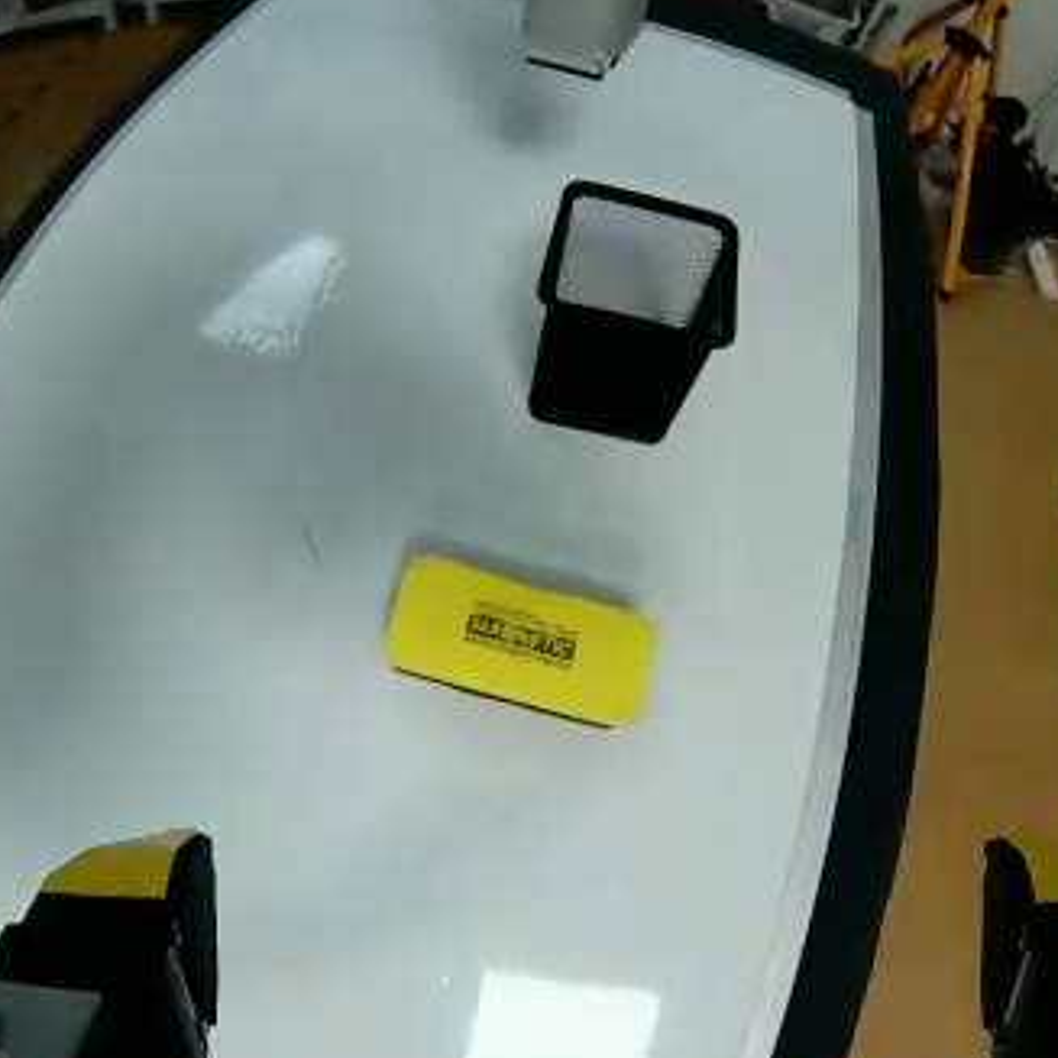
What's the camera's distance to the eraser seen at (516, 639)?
Around 0.277m.
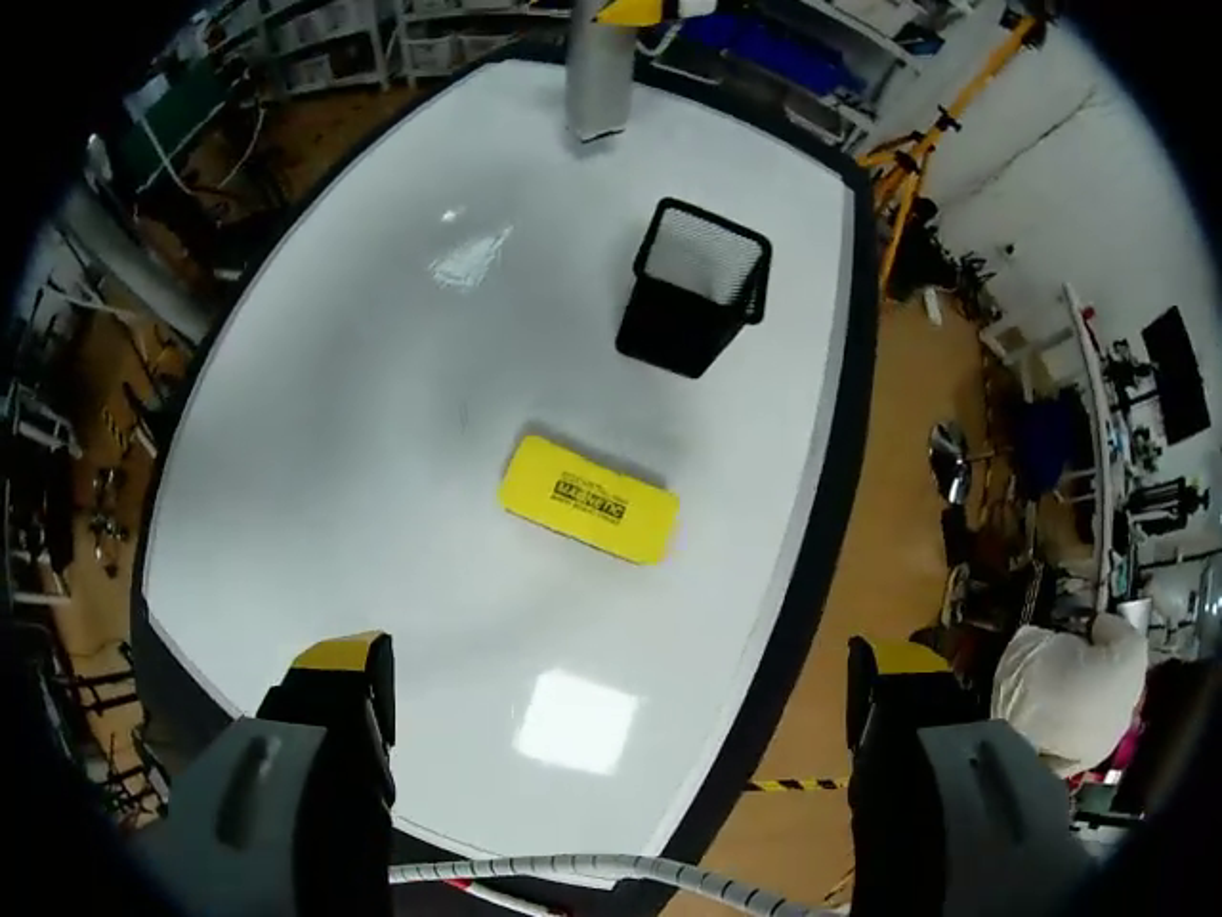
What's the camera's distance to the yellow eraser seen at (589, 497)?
Around 0.246m.
